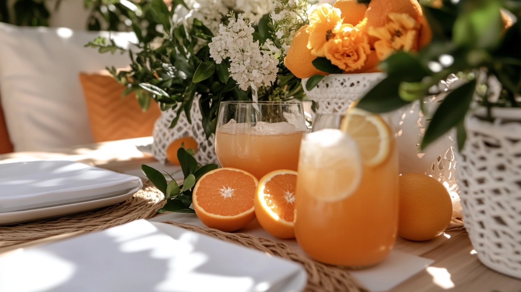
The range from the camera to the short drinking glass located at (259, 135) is 25.8 inches.
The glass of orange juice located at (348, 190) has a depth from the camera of 19.4 inches.
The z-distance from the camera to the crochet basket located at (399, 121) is 24.8 inches.
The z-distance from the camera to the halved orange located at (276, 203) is 22.6 inches.
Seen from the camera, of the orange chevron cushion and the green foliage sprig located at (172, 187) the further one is the orange chevron cushion.
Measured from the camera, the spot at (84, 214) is 26.3 inches away.
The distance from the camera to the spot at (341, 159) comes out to 19.2 inches.
